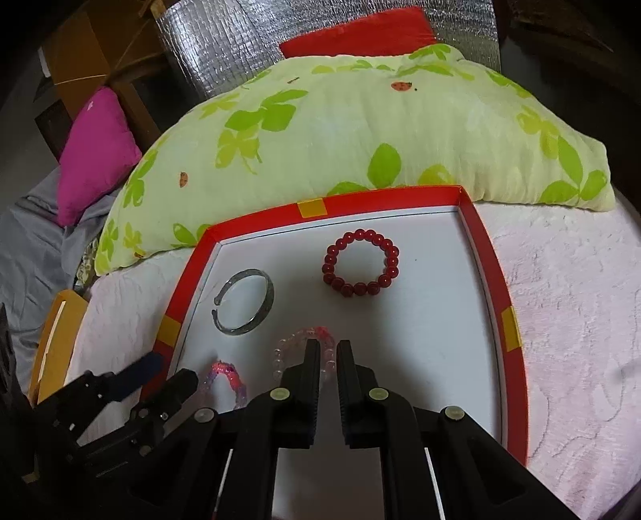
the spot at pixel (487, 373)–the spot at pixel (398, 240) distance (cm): 12.4
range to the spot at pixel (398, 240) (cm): 19.5
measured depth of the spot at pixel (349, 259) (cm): 19.6
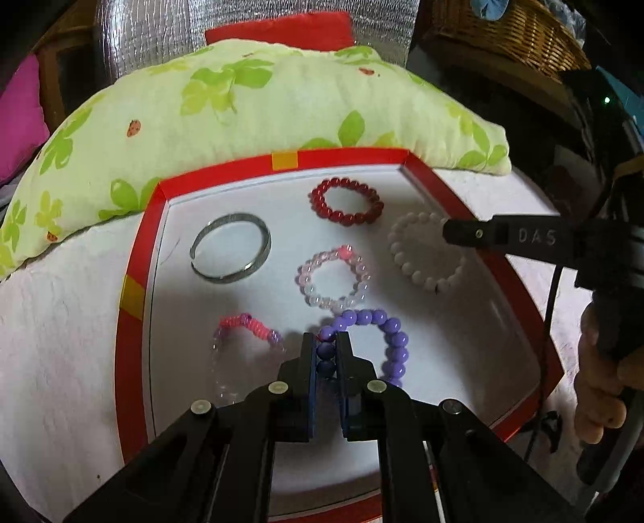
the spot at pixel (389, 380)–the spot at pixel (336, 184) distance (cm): 17.3
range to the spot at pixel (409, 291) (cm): 16.3
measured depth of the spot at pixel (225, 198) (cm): 20.6
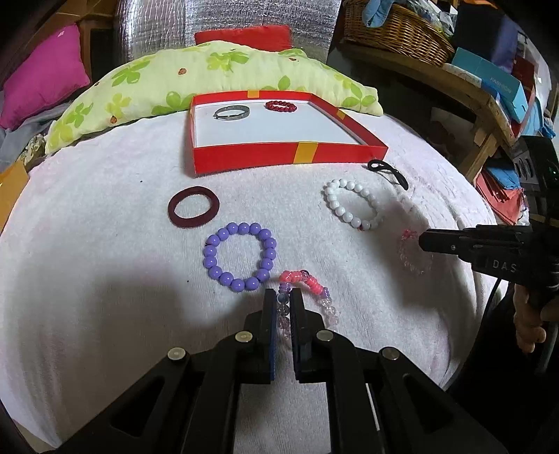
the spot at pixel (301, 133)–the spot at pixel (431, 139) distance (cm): 79.1
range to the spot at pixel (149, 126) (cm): 30.0
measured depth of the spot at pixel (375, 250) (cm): 17.9
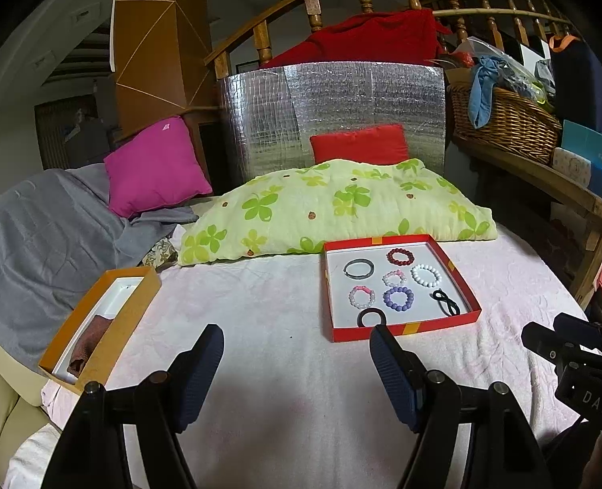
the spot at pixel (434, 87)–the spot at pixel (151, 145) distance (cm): 116.6
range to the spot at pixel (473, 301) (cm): 35.3
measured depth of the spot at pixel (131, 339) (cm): 39.6
